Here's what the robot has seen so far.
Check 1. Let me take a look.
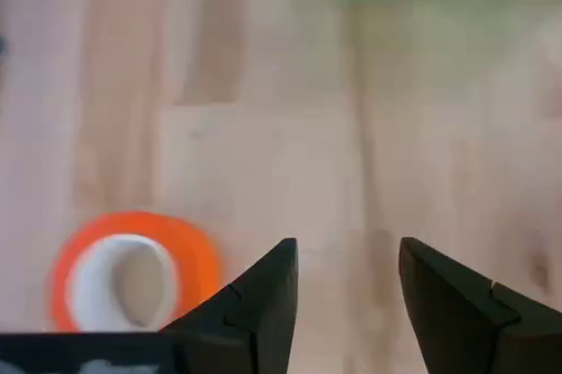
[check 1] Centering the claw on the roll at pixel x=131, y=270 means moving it 4 inches left and 1 inch down.
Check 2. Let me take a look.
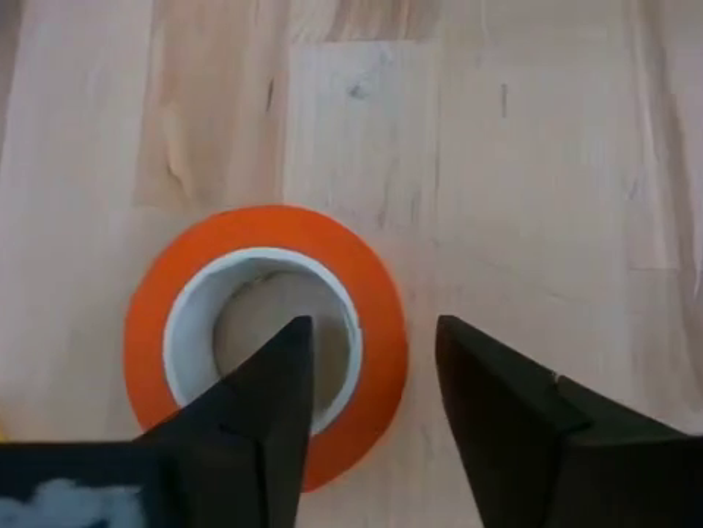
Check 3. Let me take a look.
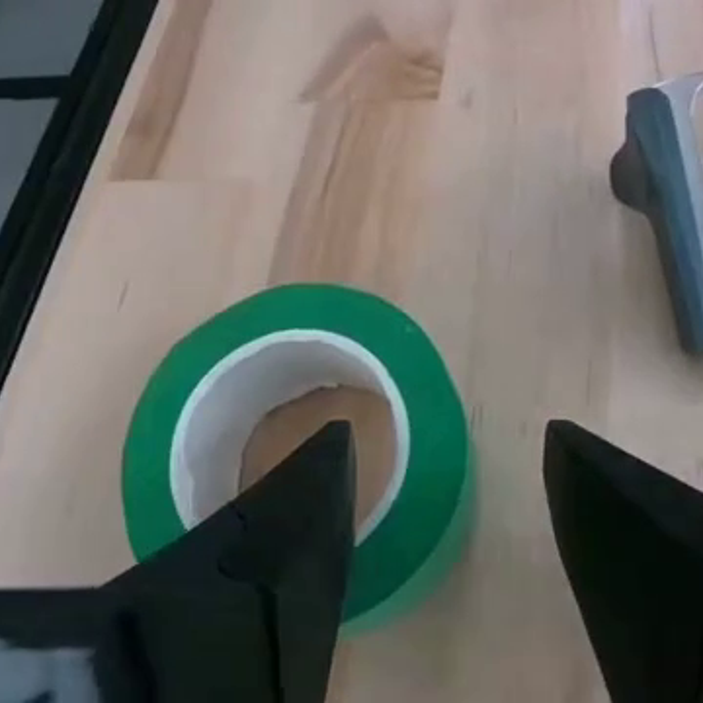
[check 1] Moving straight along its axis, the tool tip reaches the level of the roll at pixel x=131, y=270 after 2 inches.
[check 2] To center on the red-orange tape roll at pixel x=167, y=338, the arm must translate left.
